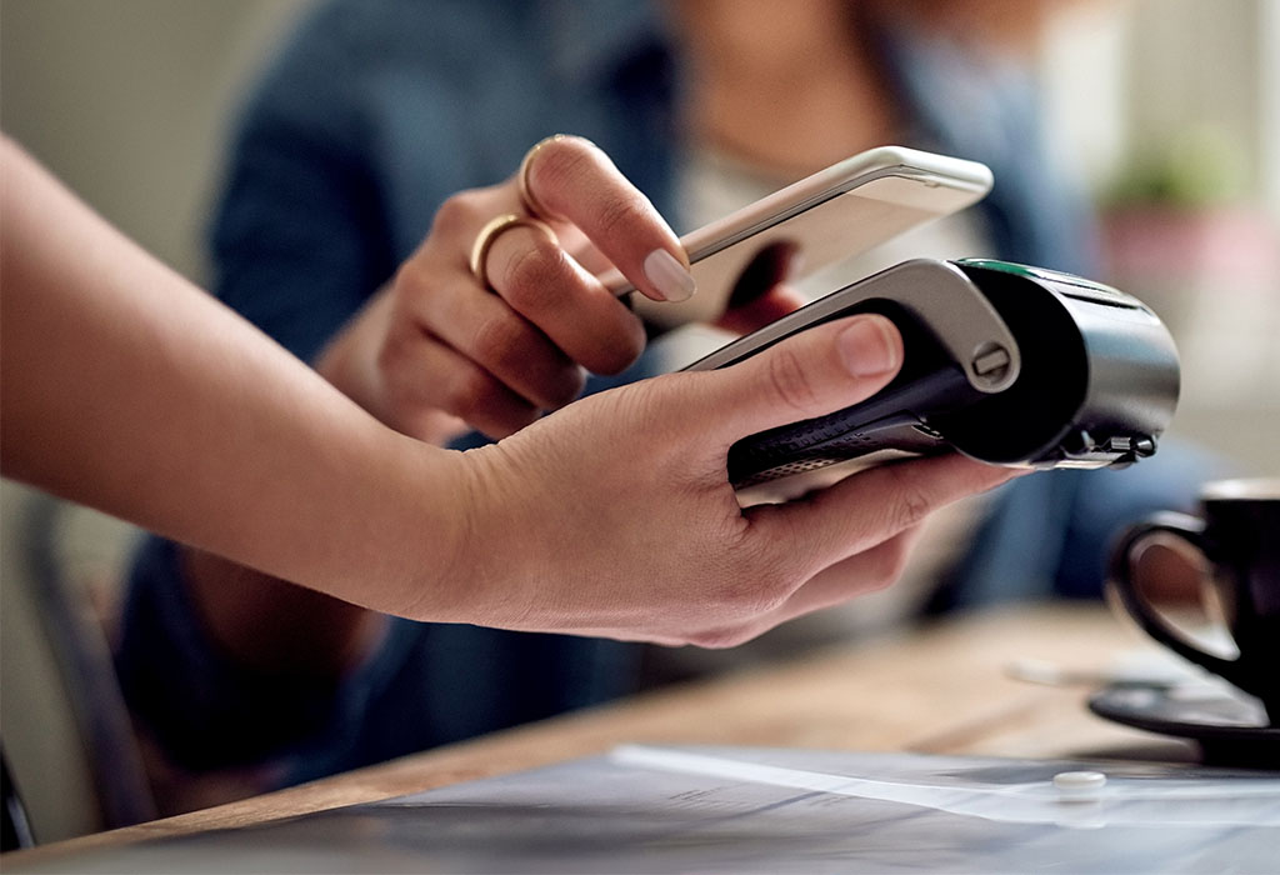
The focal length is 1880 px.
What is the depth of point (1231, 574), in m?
0.543
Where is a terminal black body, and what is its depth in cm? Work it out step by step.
Position in the image: (979, 375)
Opposite edges: (691, 368), (1175, 356)
Size in pixels = √((1175 − 691)² + (368 − 356)²) = 484 px
Physical size ≈ 11.3 cm
Distance from the camera = focal length × physical size ÷ size in pixels = 1880 × 11.3 ÷ 484 = 43.9 cm
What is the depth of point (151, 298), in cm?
42.2
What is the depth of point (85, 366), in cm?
40.8
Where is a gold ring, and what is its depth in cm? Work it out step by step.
Position in the image: (495, 233)
Opposite edges: (471, 259), (540, 219)
Size in pixels = √((540 − 471)² + (259 − 219)²) = 80 px
Physical size ≈ 2.3 cm
Distance from the camera = focal length × physical size ÷ size in pixels = 1880 × 2.3 ÷ 80 = 54.0 cm
